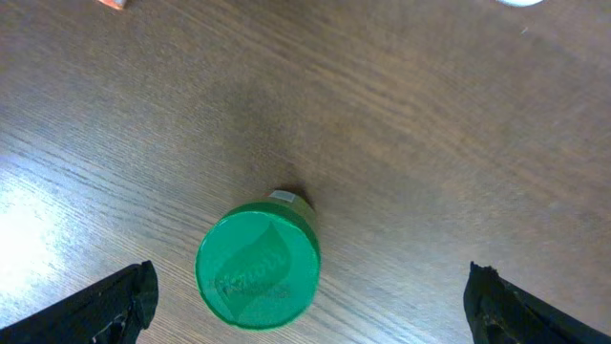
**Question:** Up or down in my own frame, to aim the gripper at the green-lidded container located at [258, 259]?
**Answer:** down

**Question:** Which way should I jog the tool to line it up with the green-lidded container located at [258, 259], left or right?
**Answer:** left

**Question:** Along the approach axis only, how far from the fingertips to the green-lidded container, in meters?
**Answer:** 0.055

